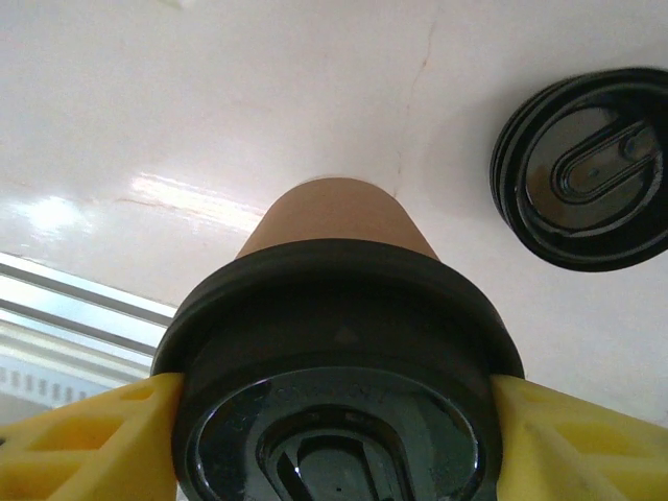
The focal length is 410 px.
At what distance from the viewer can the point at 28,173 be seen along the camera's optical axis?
0.830 ft

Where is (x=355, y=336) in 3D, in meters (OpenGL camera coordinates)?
(0.004, -0.015, -0.070)

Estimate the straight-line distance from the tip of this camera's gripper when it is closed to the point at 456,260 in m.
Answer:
0.174

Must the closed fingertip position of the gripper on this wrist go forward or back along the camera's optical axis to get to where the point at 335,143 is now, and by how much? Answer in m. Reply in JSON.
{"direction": "forward", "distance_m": 0.136}

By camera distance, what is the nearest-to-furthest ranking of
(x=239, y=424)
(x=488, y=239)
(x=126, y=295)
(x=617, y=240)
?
(x=239, y=424), (x=617, y=240), (x=488, y=239), (x=126, y=295)

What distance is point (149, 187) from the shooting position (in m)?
0.249

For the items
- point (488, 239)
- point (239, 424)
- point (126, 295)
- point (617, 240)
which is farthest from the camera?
point (126, 295)

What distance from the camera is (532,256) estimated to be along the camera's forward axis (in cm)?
24.4

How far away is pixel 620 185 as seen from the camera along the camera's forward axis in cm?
19.5

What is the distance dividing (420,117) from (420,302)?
6.52 inches

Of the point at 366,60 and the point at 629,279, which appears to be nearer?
the point at 366,60

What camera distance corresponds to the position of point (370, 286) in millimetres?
78

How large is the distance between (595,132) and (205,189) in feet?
0.686

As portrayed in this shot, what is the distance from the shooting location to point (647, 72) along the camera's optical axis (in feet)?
0.547

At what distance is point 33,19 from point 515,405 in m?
0.286

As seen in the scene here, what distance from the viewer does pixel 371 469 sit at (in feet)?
0.257

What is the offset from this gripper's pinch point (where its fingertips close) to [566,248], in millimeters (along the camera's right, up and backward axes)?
(113, 34, -104)

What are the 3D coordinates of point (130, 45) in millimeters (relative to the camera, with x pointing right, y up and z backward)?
(-109, 111, -219)

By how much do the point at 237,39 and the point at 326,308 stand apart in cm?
19.1

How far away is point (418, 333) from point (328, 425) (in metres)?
0.023

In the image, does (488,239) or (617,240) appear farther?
(488,239)

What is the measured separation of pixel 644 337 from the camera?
25.7 centimetres

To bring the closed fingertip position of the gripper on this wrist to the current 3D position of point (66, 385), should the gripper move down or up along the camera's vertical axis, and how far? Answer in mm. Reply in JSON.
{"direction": "down", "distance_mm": 72}

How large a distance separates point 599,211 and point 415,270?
0.172 meters

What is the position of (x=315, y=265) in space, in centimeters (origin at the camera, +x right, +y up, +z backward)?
(-0.3, -0.3, -7.6)

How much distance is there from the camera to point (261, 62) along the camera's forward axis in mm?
217

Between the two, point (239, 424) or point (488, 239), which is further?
point (488, 239)
